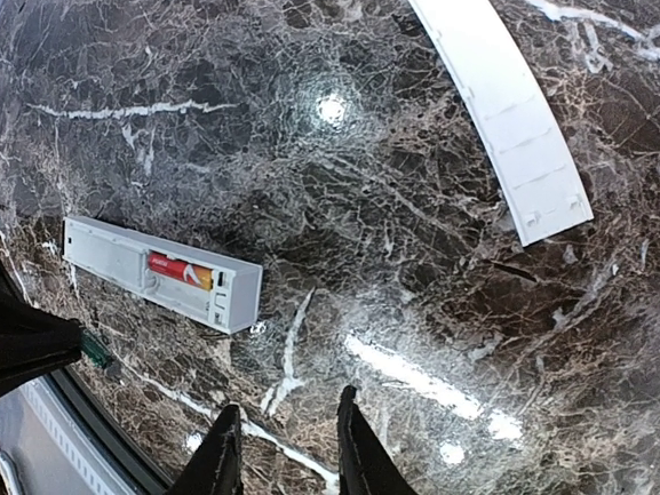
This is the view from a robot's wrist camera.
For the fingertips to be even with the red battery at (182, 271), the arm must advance 88 mm.
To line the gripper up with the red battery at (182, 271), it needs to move 50 mm to the left.
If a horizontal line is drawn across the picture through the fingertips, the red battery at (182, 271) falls above it.
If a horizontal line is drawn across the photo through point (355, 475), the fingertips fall above it.
